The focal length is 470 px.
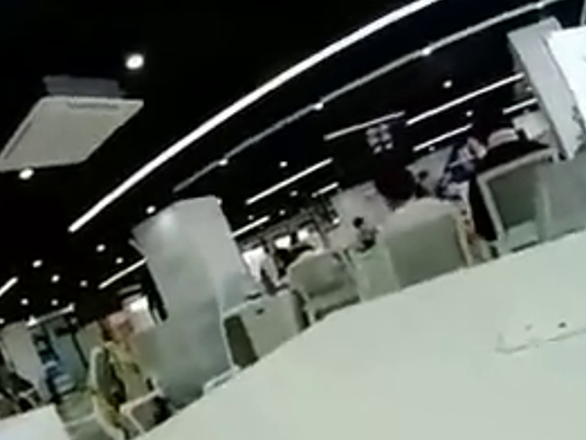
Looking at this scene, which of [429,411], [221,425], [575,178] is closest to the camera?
[429,411]

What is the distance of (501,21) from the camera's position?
4.798m

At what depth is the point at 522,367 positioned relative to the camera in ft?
1.031

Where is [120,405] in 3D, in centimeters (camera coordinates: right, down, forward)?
(-89.2, 94.0, 218.9)

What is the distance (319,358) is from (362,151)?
2535 millimetres

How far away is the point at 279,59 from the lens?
165.78 inches

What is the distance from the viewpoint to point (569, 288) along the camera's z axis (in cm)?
46.6

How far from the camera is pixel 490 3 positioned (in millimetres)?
4462

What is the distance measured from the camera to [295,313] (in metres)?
3.552

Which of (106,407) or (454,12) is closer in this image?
(106,407)

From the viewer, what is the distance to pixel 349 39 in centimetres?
399.7

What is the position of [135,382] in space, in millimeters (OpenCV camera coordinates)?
(-856, 874, 2365)

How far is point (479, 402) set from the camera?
28.3 centimetres

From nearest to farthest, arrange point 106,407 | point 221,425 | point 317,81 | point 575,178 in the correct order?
point 221,425 < point 575,178 < point 106,407 < point 317,81

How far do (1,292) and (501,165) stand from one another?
15.427 feet

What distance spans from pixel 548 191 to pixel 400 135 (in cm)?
199.7

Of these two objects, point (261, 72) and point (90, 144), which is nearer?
point (90, 144)

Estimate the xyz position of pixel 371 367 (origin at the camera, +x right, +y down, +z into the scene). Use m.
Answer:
(0.086, 0.152, 0.483)

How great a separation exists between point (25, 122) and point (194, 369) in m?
2.002

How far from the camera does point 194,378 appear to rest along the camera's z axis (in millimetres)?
2291

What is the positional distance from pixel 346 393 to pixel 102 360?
2.215 metres

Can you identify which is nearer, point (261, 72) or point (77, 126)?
point (77, 126)

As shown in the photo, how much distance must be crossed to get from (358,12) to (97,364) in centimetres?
347.0
